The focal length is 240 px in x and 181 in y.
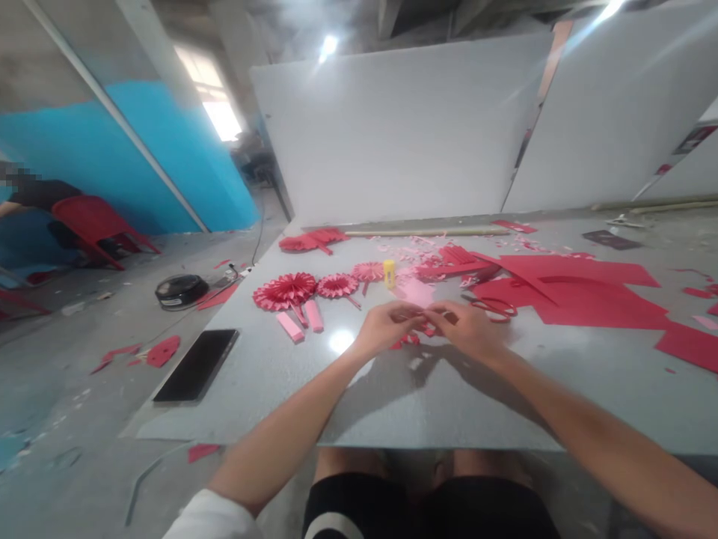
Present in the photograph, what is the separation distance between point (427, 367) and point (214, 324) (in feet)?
1.507

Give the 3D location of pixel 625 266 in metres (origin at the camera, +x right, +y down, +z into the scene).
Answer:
(0.667, -0.010, 0.591)

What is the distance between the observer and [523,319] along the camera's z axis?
1.528ft

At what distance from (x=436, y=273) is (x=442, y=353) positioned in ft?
0.888

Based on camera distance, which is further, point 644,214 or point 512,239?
point 644,214

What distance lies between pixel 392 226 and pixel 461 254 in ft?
1.150

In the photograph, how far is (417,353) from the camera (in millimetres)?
420

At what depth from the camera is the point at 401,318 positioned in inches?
16.21

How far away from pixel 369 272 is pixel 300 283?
0.604 ft

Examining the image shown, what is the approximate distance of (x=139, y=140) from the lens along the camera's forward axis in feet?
8.205

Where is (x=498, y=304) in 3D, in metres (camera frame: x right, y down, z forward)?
(0.295, 0.097, 0.501)

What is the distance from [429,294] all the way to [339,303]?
21.2 cm

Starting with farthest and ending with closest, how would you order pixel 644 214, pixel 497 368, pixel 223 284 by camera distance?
1. pixel 223 284
2. pixel 644 214
3. pixel 497 368

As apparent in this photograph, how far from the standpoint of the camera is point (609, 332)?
42.2cm

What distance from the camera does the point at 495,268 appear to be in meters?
0.604

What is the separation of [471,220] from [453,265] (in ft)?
1.347

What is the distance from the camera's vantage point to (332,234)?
888 mm

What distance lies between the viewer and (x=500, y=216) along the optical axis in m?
0.928

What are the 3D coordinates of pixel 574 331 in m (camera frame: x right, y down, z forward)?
(0.391, 0.149, 0.430)

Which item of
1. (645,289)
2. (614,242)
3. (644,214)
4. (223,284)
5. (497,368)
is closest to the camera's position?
(497,368)

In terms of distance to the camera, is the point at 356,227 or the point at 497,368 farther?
the point at 356,227

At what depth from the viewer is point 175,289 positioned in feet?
6.478

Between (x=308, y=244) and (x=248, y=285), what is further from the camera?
(x=308, y=244)
